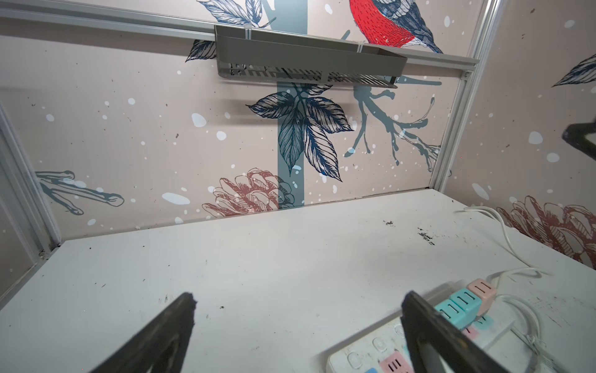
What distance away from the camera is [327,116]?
2.062 ft

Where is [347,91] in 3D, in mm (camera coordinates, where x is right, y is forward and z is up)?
(150, 621, 249)

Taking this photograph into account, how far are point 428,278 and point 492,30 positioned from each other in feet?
2.402

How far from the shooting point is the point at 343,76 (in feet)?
1.450

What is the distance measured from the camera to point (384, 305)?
0.363 m

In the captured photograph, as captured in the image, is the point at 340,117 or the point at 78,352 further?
the point at 340,117

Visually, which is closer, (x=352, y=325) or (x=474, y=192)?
(x=352, y=325)

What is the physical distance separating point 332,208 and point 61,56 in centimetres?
68.1

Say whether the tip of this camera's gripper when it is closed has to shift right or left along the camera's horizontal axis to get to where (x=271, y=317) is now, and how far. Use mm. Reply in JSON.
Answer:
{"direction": "left", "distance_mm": 39}

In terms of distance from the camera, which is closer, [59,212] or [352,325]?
[352,325]

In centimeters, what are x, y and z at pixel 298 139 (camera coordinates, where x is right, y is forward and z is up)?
(0.6, 62.3, 11.8)

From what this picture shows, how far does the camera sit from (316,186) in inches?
27.34

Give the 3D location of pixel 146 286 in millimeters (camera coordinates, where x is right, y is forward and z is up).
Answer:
(-268, 373, -174)

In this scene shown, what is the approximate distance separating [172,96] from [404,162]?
2.503 feet

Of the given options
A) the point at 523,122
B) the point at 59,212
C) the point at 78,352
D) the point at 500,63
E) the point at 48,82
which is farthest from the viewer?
the point at 500,63

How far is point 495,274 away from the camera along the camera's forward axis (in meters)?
0.437

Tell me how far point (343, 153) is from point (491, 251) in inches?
17.37

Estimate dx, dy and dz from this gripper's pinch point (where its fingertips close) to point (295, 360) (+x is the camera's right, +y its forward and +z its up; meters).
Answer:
(-0.001, 0.189, -0.175)

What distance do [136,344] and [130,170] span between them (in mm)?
563

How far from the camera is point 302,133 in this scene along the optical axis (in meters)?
0.621

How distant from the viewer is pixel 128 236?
486 mm

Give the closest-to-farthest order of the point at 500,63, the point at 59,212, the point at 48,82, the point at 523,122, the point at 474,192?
the point at 48,82 < the point at 59,212 < the point at 523,122 < the point at 500,63 < the point at 474,192

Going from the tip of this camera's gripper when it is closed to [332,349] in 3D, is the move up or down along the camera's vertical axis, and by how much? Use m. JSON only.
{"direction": "down", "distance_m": 0.172}

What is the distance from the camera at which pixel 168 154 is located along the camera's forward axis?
1.699 ft

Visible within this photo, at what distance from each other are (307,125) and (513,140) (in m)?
0.611

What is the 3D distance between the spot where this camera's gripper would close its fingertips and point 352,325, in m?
0.298

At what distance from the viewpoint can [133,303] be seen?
0.344m
